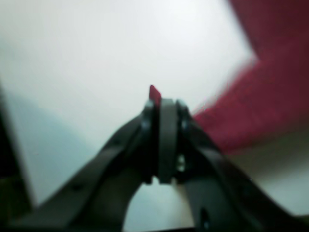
Determine whether the point at (83, 72) is positioned farther from the camera than the point at (308, 145).
a) Yes
b) No
a

depth of the point at (171, 96)
a) 5in
b) 7in
c) 12in
d) 3in
b

which one closer to camera, the point at (19, 18) or the point at (240, 61)?
a) the point at (19, 18)
b) the point at (240, 61)
b

